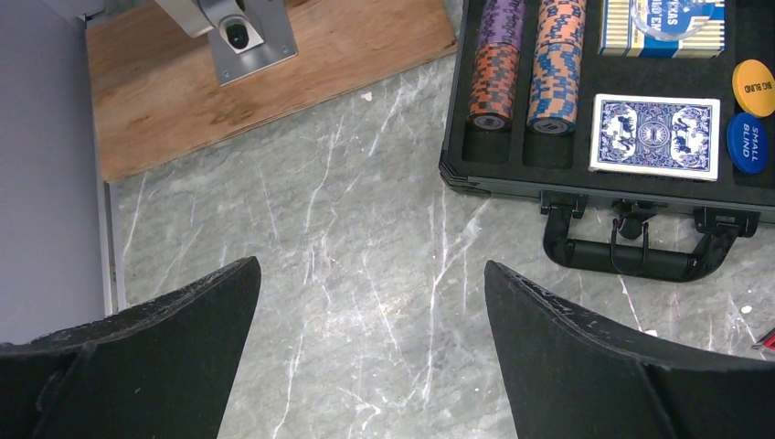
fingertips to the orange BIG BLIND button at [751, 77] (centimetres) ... 36.7
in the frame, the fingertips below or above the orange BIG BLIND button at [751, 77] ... below
